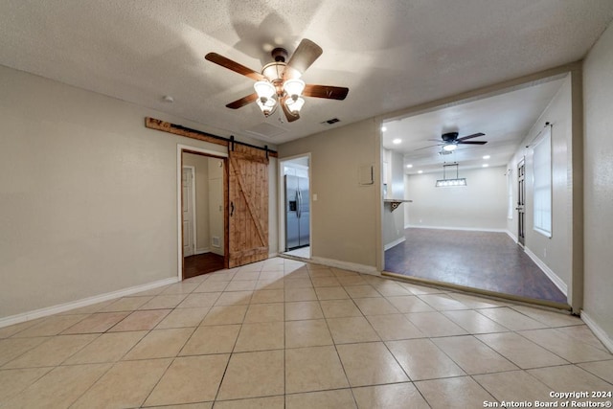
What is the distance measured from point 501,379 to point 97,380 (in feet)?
8.66

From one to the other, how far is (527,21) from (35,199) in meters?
4.80

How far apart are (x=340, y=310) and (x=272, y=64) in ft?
8.14

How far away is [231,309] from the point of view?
2359mm

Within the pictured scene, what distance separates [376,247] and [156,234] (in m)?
3.35

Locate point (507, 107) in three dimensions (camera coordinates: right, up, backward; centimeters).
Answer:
(310, 150, -330)

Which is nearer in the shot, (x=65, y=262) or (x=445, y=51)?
(x=445, y=51)

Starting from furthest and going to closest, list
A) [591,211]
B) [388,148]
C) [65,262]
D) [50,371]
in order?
[388,148], [65,262], [591,211], [50,371]

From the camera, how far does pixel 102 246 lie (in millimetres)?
2629

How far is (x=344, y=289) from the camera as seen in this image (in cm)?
289

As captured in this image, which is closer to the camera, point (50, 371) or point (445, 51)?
point (50, 371)

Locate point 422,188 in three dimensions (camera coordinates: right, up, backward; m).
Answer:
(5.30, 0.74, -9.72)

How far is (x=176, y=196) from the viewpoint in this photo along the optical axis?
3.30m

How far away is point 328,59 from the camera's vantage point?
6.80ft

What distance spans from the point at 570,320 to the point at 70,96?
18.9 feet

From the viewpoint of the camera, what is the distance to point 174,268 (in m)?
3.26

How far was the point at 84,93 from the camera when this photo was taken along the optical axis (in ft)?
8.32

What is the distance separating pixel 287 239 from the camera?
516 centimetres

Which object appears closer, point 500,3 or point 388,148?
point 500,3

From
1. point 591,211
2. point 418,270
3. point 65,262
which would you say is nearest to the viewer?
point 591,211

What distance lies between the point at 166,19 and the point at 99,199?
223 cm

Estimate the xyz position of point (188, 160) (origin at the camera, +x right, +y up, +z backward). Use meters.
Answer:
(-2.80, 1.04, -5.04)

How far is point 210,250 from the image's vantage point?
210 inches
